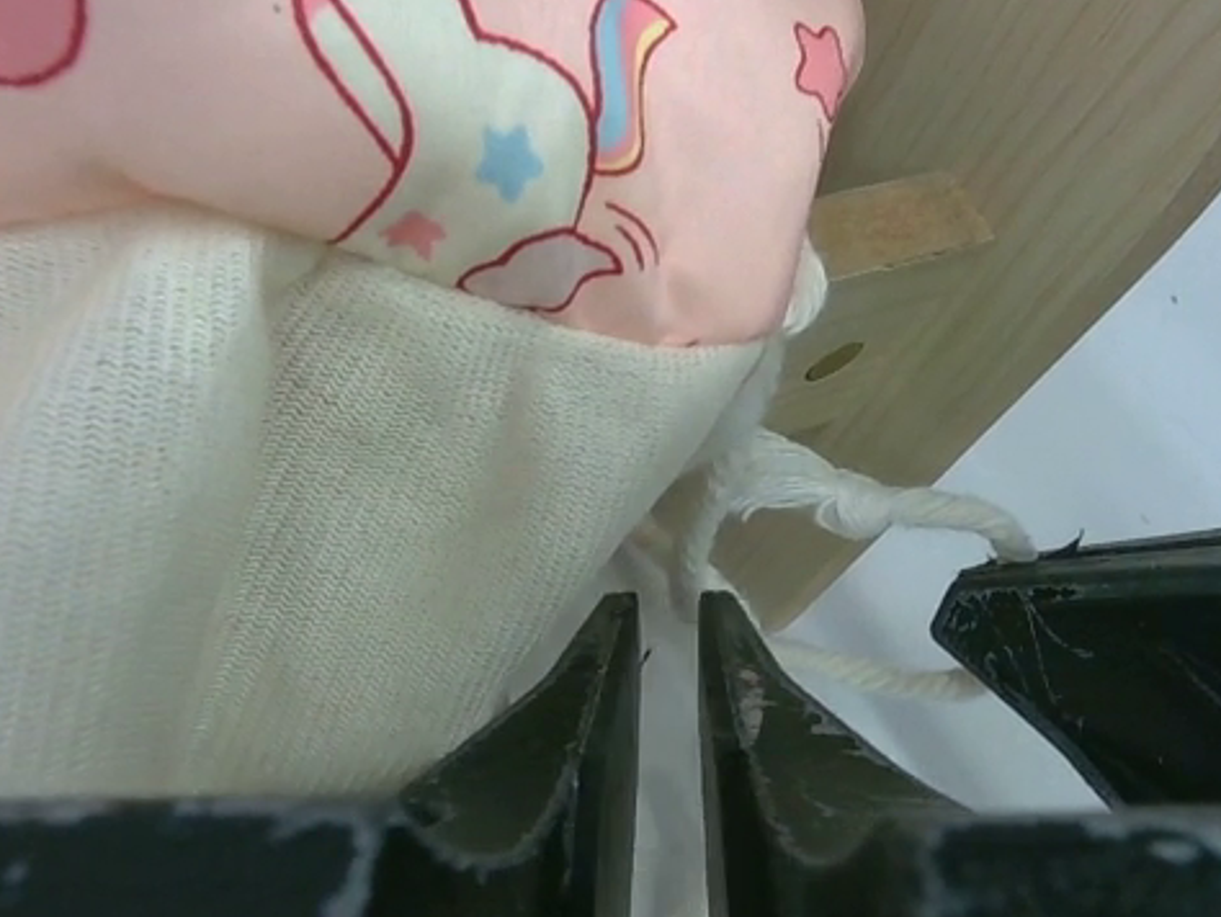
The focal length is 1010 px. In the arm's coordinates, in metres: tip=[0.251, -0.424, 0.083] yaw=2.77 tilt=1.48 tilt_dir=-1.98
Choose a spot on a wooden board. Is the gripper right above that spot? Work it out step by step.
Wooden board: pixel (1093, 37)
Going straight down, the gripper lands at: (667, 614)
Offset right in the picture ≈ 0.025 m
Offset up in the picture ≈ 0.038 m
Picture right, in the arm's axes = (cos(yaw), sin(yaw)) = (cos(2.77), sin(2.77)) = (-0.932, 0.363)
Picture up, in the arm's axes = (-sin(yaw), cos(yaw)) = (-0.363, -0.932)
Move = offset right * picture right + offset up * picture up = 0.025 * (-0.932, 0.363) + 0.038 * (-0.363, -0.932) = (-0.037, -0.026) m
Goal = tip + move = (0.251, -0.424) + (-0.037, -0.026) = (0.214, -0.450) m
Distance to move = sqrt((-0.037)^2 + (-0.026)^2) = 0.045 m
Lined up (within 0.02 m)? 0.045 >= 0.02, so no
